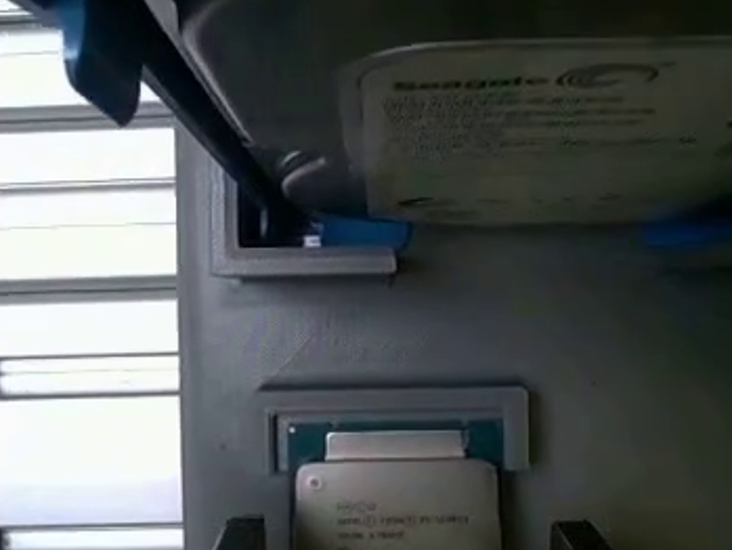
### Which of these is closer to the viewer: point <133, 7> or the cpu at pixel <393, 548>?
point <133, 7>

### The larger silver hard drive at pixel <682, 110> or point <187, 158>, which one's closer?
larger silver hard drive at pixel <682, 110>

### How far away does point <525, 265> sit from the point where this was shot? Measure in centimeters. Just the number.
18

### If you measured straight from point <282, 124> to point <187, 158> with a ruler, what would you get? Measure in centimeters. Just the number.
11

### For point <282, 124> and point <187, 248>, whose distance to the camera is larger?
point <187, 248>

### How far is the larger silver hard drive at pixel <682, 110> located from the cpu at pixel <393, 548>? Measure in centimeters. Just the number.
11

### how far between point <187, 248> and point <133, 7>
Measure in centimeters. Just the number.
13

